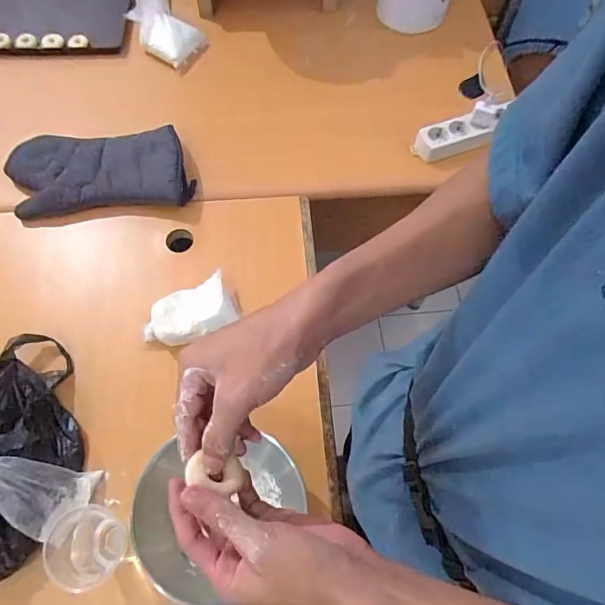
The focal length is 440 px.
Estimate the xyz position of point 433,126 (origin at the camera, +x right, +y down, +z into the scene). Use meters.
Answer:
(0.243, -0.327, 0.882)

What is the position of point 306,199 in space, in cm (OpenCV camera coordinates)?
(0.4, -18.8, 83.9)

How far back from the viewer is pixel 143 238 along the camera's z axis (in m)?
0.78

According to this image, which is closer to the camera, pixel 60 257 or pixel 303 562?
pixel 303 562

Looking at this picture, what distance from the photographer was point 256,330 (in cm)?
29.5

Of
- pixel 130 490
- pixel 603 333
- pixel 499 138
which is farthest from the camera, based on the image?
pixel 130 490

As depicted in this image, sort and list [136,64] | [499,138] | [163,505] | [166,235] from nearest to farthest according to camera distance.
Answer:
[499,138] → [163,505] → [166,235] → [136,64]

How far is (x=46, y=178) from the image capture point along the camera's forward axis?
2.572ft

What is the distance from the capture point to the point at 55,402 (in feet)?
2.11

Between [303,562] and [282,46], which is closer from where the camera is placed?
[303,562]

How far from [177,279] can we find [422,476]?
0.57 m

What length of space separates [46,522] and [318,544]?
458mm

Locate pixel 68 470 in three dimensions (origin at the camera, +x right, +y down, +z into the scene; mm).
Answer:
(-327, 234, 576)

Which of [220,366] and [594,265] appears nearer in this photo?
[594,265]

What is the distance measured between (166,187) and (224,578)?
672mm

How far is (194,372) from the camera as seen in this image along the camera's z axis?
30.7 centimetres

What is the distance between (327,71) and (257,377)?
3.692 feet

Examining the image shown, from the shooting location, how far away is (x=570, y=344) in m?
0.24

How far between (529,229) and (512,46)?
1.41 metres

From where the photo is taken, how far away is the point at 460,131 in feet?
2.95

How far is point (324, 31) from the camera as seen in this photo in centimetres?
110.8

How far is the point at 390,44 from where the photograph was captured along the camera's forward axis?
4.007 feet

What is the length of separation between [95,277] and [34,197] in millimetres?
181
